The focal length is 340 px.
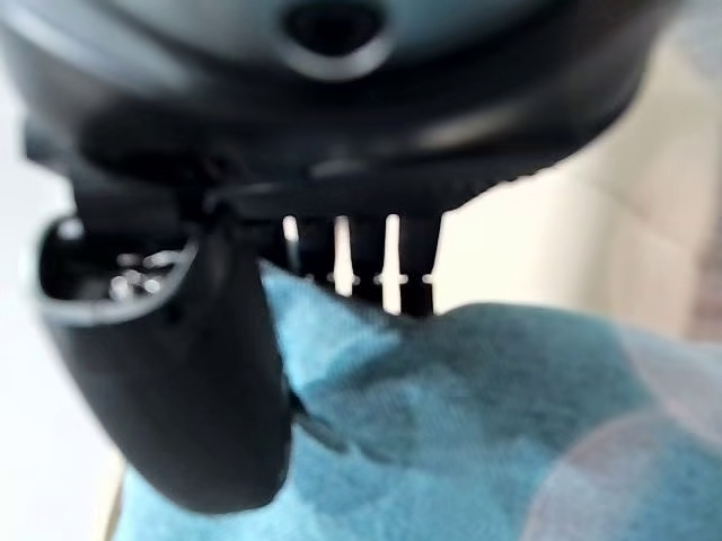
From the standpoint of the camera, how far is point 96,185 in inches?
2.21

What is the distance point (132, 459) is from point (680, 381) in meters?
0.13

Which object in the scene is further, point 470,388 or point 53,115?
point 470,388

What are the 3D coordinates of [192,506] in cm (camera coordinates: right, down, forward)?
(-3.9, 5.3, 8.0)

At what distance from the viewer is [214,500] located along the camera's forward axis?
7.9cm

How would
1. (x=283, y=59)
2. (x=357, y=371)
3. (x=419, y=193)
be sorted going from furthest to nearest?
(x=357, y=371)
(x=419, y=193)
(x=283, y=59)

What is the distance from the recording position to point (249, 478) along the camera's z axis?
0.08 m

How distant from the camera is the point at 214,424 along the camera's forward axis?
71 millimetres

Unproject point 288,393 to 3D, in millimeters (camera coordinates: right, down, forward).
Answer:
(-19, 30, 90)

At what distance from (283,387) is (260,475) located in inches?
0.82

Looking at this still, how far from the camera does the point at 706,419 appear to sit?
3.20 inches

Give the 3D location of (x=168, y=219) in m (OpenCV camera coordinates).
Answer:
(-0.034, -0.011, 0.060)

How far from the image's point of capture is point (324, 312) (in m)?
0.11

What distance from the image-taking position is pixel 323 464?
0.09 metres

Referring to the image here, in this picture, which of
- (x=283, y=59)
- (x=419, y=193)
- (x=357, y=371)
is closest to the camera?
(x=283, y=59)

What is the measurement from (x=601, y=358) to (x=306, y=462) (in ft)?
0.28

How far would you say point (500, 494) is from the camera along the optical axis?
84 millimetres

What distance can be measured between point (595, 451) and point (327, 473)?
0.07 meters

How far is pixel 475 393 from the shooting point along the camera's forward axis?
9.2 centimetres

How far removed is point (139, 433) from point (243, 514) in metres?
0.04

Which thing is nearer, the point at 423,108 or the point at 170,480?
the point at 423,108

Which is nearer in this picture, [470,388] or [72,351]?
[72,351]

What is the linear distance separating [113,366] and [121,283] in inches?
0.58
